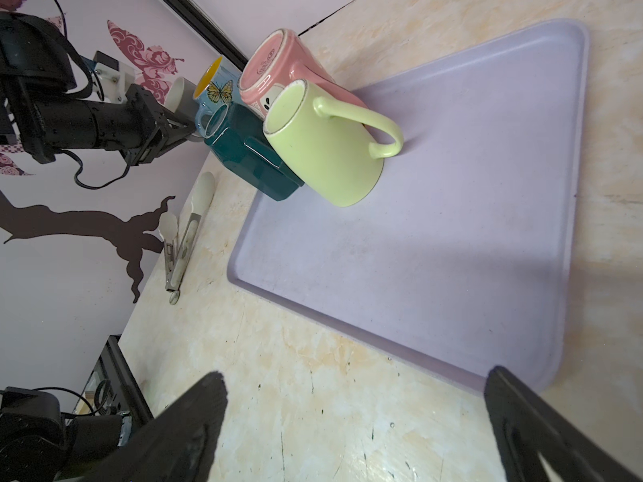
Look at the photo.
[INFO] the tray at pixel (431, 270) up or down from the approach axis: down
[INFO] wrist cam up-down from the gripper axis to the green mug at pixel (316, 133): up: 6 centimetres
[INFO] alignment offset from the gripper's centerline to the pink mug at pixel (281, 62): left: 7 centimetres, then up: 11 centimetres
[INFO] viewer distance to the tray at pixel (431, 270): 21 centimetres
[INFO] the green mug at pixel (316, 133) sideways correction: left: 4 centimetres
